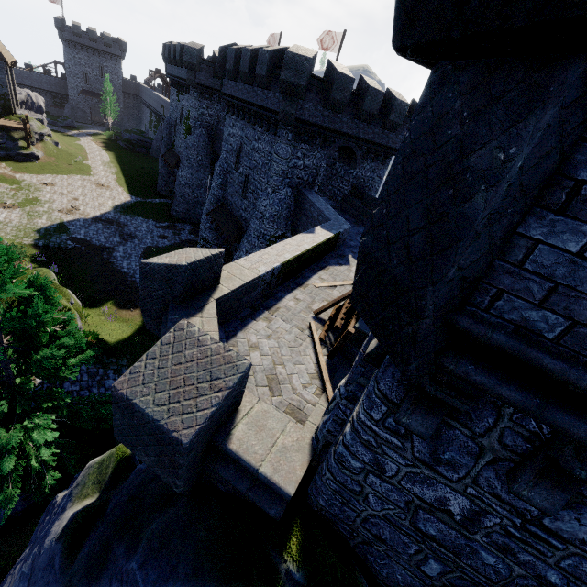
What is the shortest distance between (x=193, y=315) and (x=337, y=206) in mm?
18635

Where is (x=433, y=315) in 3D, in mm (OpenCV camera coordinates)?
(828, 128, 1737)

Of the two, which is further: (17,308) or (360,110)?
(360,110)

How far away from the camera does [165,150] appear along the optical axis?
129 feet

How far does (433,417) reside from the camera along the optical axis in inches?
99.3

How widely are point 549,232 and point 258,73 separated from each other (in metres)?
20.5

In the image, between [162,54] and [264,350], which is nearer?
[264,350]

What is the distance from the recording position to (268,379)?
670cm

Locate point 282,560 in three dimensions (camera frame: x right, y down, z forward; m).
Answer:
(-0.14, 3.31, 3.64)

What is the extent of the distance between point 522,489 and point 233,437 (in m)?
3.34

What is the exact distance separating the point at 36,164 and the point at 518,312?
50.4 meters

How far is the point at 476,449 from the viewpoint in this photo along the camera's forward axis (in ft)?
8.51

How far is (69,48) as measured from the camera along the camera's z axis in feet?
191

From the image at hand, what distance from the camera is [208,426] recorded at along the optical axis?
151 inches

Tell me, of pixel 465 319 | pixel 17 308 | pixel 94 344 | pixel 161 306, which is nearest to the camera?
pixel 465 319

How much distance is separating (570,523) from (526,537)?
0.44 m

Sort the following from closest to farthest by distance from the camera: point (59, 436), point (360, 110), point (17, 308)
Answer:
point (17, 308), point (59, 436), point (360, 110)

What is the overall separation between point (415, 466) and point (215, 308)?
493 cm

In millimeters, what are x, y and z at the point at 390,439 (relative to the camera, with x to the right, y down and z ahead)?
(990, 1496, 3002)

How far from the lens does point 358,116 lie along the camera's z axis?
18.2m

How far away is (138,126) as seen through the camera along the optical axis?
73.1 metres

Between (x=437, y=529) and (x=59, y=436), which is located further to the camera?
(x=59, y=436)

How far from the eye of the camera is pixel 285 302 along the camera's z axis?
9.54m
